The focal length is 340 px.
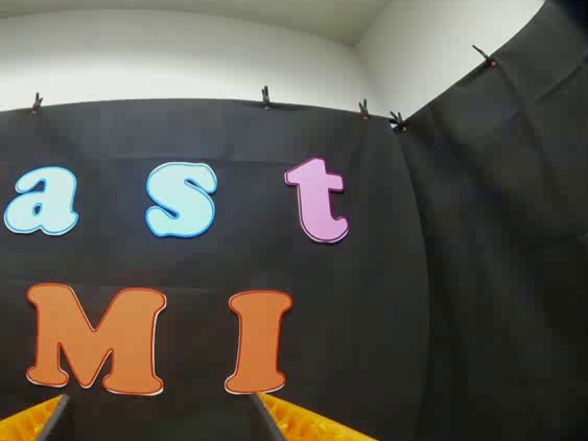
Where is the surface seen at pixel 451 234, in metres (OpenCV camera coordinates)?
(0.625, 0.039, 1.230)

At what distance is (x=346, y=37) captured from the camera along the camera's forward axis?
105.32 inches

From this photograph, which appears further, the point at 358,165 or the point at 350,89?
the point at 350,89

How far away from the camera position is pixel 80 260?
2.539 ft

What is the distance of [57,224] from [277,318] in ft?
2.259

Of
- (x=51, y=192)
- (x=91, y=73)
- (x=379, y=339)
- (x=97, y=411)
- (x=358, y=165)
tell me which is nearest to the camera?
(x=97, y=411)

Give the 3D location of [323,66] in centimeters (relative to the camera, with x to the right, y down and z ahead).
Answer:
(32.2, -128.0, 231.6)

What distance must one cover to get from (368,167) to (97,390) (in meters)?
1.219

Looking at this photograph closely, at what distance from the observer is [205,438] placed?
2.270 feet

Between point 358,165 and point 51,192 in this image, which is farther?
point 358,165

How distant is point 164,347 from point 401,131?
1459 millimetres

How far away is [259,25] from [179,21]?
637 mm

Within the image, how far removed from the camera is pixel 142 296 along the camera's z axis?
0.782m

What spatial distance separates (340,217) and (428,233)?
17.59 inches

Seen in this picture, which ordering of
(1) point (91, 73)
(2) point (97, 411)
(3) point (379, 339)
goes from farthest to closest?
(1) point (91, 73), (3) point (379, 339), (2) point (97, 411)

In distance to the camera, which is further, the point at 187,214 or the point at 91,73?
the point at 91,73

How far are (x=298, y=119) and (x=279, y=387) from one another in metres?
1.029

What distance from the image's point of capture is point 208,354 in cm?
78.5

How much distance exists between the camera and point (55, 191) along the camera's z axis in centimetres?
82.7

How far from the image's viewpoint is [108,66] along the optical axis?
1.589m

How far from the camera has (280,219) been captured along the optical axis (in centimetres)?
102.2

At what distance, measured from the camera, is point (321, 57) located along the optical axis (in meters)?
2.371

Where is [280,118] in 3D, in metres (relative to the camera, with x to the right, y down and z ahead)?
(-0.025, -0.428, 1.231)
